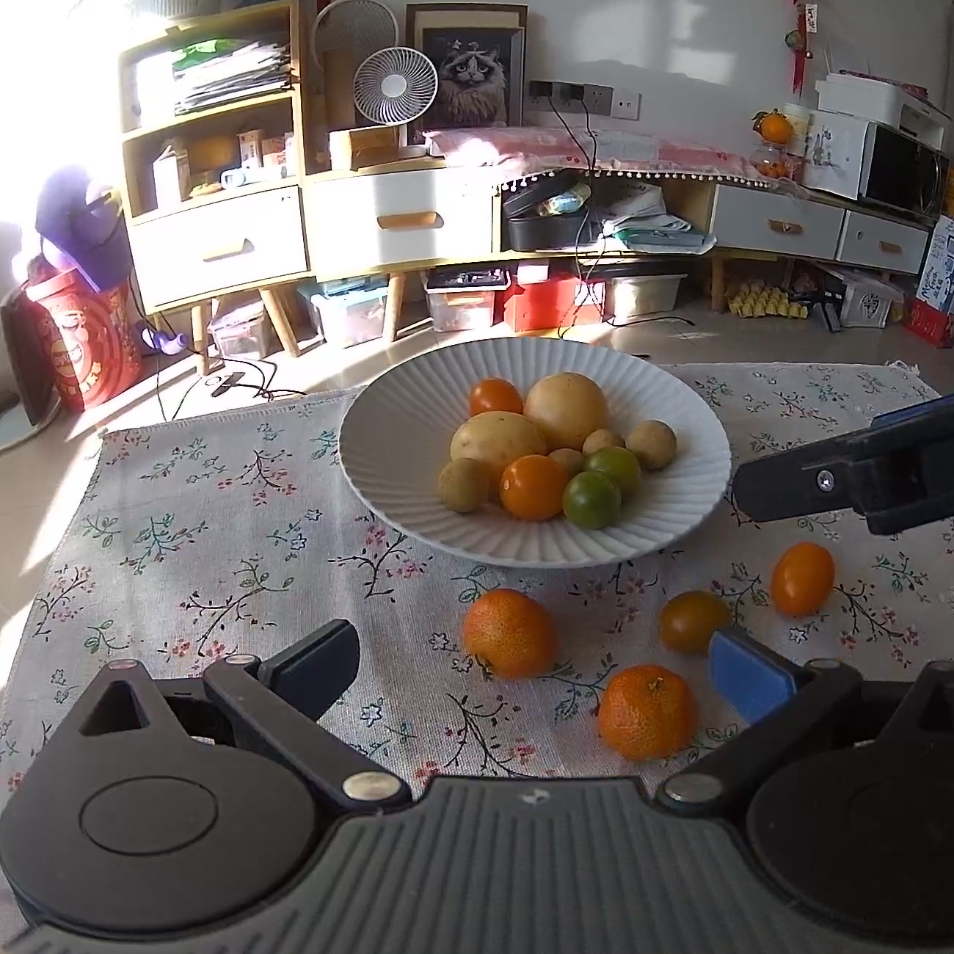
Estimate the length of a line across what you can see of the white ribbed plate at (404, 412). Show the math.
Physical size ~ 20.2 cm
Edges: (339, 449), (731, 457)
Size in pixels = sqrt((731 - 339)**2 + (457 - 449)**2) = 392 px
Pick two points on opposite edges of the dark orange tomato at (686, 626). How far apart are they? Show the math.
Physical size ~ 3.1 cm
Edges: (668, 650), (713, 593)
Size in pixels = sqrt((713 - 668)**2 + (650 - 593)**2) = 73 px
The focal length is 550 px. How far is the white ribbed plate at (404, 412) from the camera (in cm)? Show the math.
Depth = focal length * physical size / size in pixels = 550 * 20.2 / 392 = 28.3 cm
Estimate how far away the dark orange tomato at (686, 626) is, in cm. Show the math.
Depth = focal length * physical size / size in pixels = 550 * 3.1 / 73 = 23.4 cm
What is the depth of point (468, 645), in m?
0.207
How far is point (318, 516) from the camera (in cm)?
27.4
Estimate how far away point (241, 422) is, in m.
0.343
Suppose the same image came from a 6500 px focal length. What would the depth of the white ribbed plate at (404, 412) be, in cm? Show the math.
Depth = focal length * physical size / size in pixels = 6500 * 20.2 / 392 = 334.9 cm
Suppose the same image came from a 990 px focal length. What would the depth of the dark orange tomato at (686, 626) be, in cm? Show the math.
Depth = focal length * physical size / size in pixels = 990 * 3.1 / 73 = 42.0 cm
